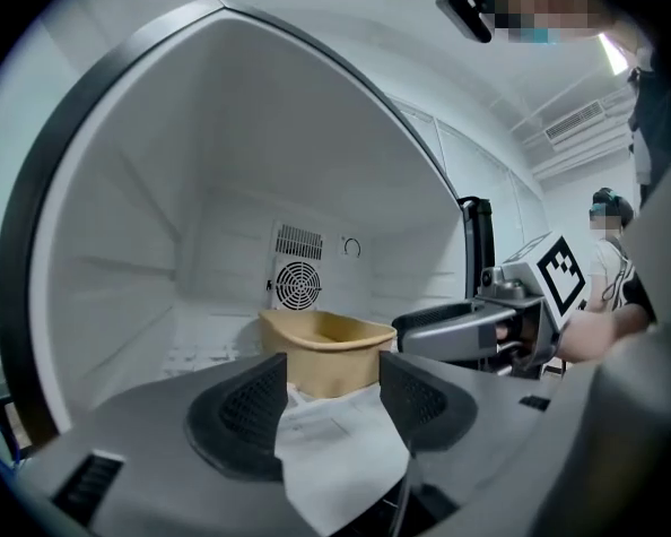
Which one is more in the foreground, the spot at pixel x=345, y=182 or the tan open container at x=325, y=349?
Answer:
Going with the tan open container at x=325, y=349.
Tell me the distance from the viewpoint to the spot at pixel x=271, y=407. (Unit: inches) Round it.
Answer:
Estimated at 3 inches.
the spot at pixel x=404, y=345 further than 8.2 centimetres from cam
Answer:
Yes
